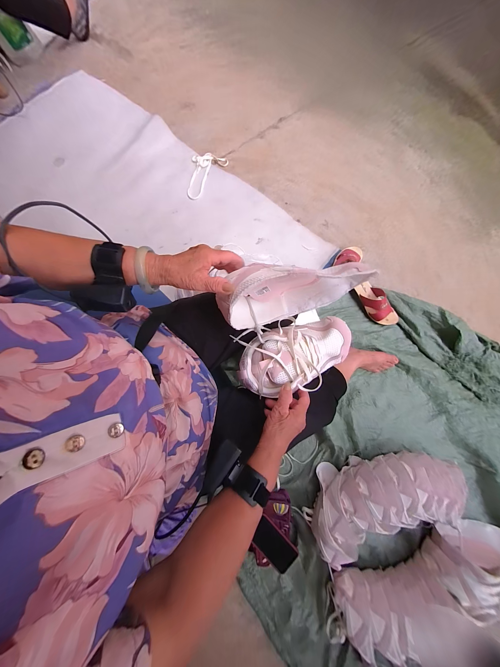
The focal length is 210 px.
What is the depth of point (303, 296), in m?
0.316
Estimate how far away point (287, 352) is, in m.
0.384
